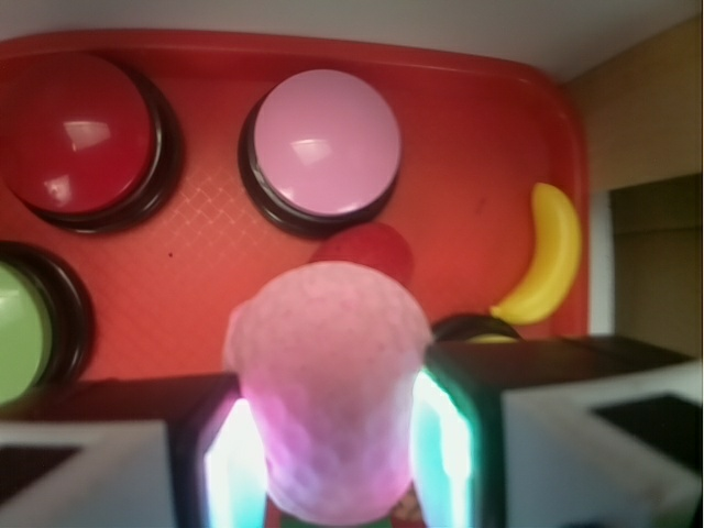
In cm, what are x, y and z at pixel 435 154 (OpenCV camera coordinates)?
(5.9, -6.8, 21.2)

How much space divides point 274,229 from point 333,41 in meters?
0.10

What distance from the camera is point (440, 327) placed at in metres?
0.21

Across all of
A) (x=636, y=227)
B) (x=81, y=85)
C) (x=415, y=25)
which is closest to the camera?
(x=81, y=85)

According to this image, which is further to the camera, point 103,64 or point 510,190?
point 510,190

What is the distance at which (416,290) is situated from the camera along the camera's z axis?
0.21 m

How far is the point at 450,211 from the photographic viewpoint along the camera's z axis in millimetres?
215

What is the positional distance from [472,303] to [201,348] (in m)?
0.16

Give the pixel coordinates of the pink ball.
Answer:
(328, 389)

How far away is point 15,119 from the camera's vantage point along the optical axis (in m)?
0.14

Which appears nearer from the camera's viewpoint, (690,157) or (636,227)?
(690,157)

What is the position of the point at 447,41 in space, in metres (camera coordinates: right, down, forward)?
(0.060, -0.121, 0.186)

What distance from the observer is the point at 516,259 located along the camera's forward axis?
0.23m

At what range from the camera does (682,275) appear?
8.50 inches

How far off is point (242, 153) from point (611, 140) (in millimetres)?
211

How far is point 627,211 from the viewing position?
9.81 inches

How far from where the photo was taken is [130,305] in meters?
0.18

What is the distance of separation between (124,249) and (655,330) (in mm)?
339
